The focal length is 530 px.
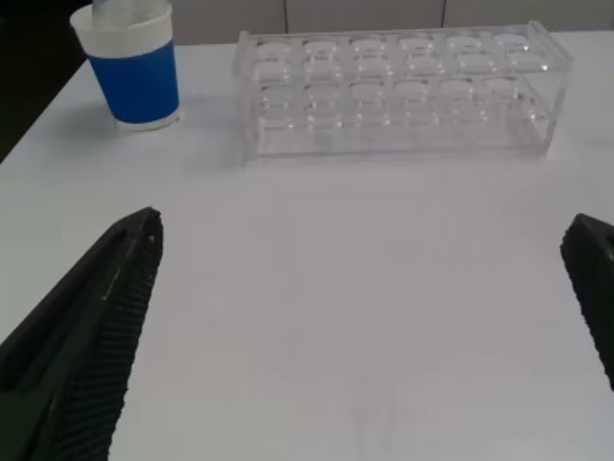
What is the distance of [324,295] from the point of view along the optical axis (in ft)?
0.99

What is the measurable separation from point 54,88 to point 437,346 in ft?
8.09

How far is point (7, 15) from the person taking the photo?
3.06 metres

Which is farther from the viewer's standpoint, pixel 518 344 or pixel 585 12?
pixel 585 12

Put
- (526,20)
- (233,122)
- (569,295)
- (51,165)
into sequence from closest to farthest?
(569,295)
(51,165)
(233,122)
(526,20)

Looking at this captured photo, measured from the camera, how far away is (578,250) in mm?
113

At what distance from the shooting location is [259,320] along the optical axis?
29.2cm

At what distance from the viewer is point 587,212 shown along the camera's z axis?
349 mm

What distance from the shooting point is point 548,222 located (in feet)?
1.12

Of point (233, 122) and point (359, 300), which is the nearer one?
point (359, 300)

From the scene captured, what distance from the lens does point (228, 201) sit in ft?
1.24

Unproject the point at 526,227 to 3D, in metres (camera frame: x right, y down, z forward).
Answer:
(0.143, -0.002, 0.340)

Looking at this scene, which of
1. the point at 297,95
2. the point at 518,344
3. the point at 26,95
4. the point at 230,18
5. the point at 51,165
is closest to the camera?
the point at 518,344

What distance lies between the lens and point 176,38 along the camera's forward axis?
49.02 inches

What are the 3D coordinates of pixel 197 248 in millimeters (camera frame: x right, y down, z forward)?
(-70, 12, 340)

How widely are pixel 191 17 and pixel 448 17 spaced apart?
63.3 centimetres

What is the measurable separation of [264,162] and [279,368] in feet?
0.63

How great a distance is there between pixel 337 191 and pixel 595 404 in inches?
8.22

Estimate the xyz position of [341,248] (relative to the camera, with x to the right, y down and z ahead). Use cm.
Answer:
(2.2, 1.2, 33.3)

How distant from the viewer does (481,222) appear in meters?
0.35

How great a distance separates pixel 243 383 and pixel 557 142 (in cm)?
31.5

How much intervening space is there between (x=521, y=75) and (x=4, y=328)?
0.37m

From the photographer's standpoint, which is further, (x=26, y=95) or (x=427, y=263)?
(x=26, y=95)
